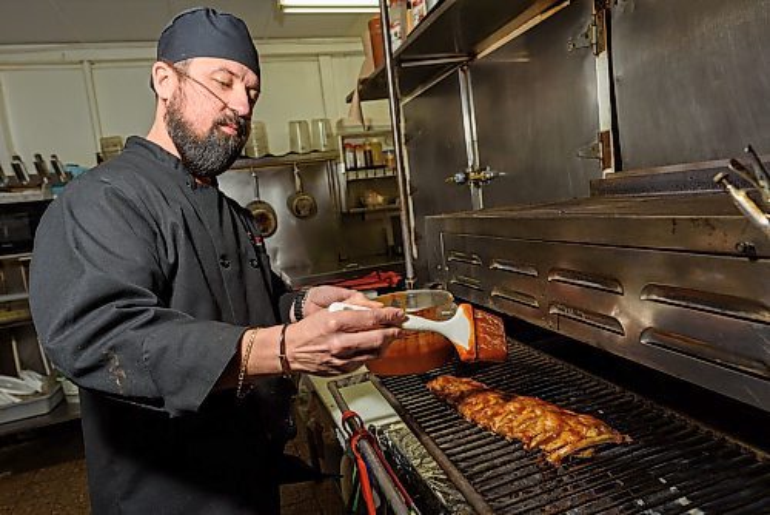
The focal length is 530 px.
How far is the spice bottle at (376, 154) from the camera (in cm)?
512.9
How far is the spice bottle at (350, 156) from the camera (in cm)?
505.1
